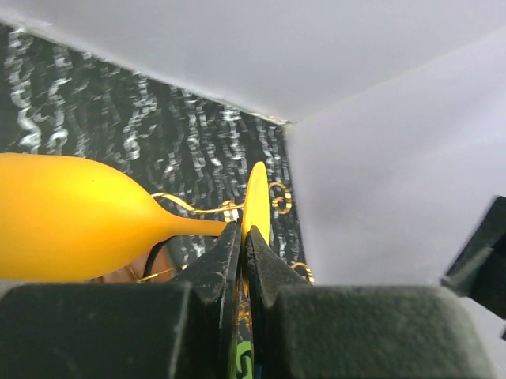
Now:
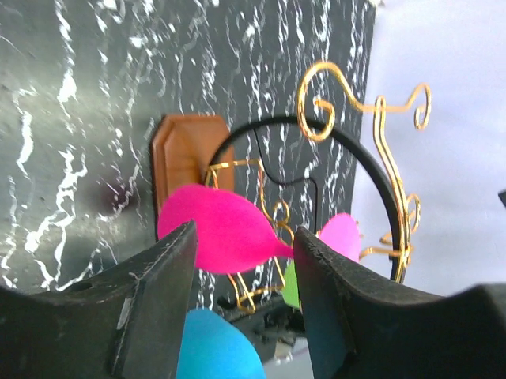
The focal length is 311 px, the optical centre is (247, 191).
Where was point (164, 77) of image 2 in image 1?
hidden
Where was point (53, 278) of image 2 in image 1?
out of view
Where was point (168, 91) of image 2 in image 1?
hidden
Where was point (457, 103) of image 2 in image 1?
[363, 180]
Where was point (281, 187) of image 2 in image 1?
hidden
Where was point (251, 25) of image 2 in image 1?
[169, 165]
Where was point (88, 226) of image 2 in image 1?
hidden
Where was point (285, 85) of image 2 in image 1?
[210, 201]
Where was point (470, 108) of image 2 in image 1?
[373, 182]
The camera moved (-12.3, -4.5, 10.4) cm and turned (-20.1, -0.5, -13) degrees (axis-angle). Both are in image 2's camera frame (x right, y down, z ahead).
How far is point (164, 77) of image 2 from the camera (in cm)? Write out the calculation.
Same point in image 1: hidden, so can't triangulate
Depth by eye ≈ 39.4 cm
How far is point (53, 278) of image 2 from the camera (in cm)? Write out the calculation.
Same point in image 1: out of view, so can't triangulate
Depth by eye ≈ 33.2 cm
